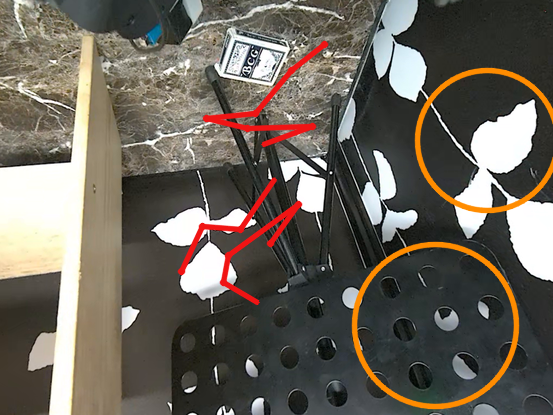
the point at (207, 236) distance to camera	693 millimetres
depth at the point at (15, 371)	534 millimetres
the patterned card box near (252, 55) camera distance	520 millimetres
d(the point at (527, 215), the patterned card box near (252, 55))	382 millimetres
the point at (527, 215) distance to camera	416 millimetres
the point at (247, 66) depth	532 millimetres
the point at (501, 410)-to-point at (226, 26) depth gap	126 millimetres
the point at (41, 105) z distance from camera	514 millimetres
